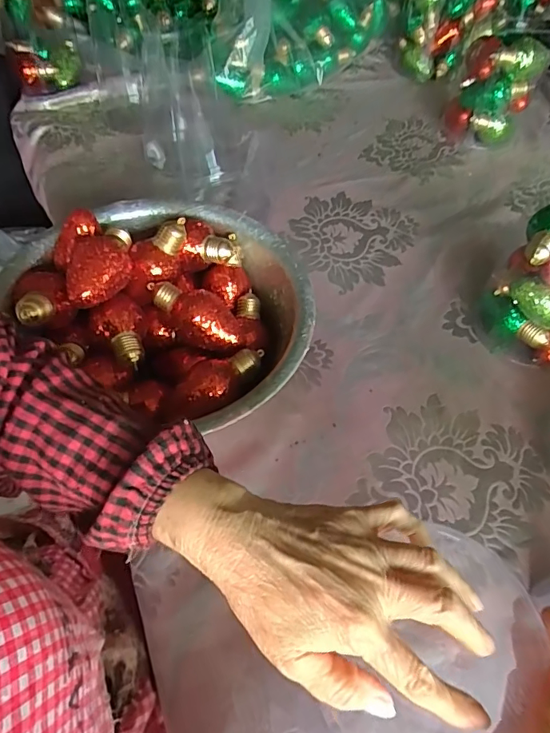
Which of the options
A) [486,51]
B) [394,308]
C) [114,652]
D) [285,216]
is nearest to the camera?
[114,652]

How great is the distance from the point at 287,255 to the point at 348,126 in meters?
0.477

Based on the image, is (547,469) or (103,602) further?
(547,469)

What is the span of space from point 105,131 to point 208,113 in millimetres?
185

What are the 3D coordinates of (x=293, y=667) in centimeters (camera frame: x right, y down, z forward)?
(0.9, 13.9, 21.7)

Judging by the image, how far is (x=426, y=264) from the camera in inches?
24.70

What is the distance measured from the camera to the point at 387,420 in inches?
19.16

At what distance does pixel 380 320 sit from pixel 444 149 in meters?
0.424

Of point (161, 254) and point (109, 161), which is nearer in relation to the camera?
point (161, 254)

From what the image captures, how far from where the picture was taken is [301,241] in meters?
0.640

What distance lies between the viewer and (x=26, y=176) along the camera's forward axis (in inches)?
28.82

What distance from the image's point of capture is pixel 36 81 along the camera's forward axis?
79.0cm

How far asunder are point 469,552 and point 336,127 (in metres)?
0.717

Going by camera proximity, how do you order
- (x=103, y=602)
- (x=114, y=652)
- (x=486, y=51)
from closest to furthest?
1. (x=114, y=652)
2. (x=103, y=602)
3. (x=486, y=51)

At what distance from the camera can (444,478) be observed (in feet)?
1.482

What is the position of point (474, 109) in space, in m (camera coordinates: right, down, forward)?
(0.329, -0.423, 0.771)

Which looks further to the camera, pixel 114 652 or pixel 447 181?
pixel 447 181

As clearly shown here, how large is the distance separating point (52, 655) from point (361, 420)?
13.56 inches

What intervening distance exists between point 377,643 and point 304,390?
0.304 m

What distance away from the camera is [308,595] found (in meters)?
0.221

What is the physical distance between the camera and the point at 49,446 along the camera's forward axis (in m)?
0.262

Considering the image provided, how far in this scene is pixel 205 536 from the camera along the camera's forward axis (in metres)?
0.232

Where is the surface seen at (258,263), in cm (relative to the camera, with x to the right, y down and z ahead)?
(-1.7, -11.1, 50.9)
